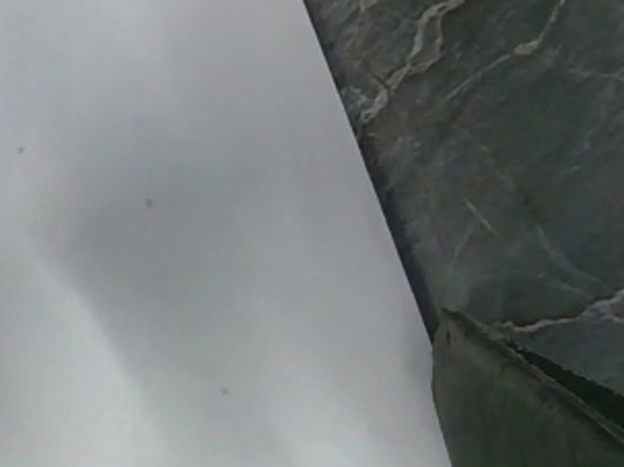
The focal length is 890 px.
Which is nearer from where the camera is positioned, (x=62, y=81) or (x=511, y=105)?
(x=511, y=105)

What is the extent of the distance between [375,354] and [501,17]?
61 mm

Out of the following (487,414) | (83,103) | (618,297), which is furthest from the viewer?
(83,103)

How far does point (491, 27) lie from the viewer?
0.492 feet

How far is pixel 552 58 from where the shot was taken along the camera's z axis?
0.148m

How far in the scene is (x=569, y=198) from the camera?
0.491 ft

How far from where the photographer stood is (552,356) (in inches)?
6.03

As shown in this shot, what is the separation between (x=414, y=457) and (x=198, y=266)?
0.052 metres

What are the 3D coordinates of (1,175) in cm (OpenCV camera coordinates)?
(-6.5, -1.2, 18.0)

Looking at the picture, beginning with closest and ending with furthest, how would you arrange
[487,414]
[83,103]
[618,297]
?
[487,414], [618,297], [83,103]

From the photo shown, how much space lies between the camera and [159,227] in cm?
17.0

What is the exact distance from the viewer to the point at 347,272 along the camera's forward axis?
16.0 cm

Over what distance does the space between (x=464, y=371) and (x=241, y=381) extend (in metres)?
0.047

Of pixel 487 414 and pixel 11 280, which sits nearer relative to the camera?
pixel 487 414

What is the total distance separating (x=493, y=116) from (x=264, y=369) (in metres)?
0.061

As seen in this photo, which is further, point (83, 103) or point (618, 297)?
point (83, 103)

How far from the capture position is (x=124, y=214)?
6.77 inches

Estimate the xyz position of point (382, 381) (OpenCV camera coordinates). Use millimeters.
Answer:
(12, 26, 161)

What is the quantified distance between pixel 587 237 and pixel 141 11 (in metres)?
0.089

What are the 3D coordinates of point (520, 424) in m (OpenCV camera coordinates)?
(0.026, 0.024, 0.117)

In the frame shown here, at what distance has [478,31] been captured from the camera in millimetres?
151

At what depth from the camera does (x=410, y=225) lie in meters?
0.157

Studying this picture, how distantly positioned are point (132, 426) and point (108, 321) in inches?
0.86
